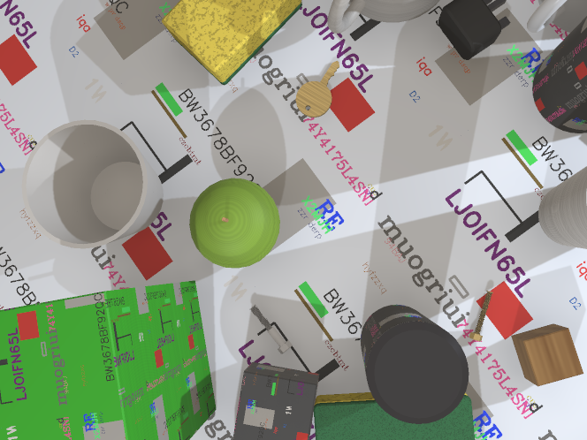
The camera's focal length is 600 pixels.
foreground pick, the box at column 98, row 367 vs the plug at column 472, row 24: The box.
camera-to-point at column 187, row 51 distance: 47.0 cm.
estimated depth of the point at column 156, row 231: 46.4 cm.
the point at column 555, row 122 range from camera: 43.2 cm.
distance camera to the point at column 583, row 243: 37.0 cm.
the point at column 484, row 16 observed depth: 42.1 cm.
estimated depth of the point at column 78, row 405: 28.4 cm.
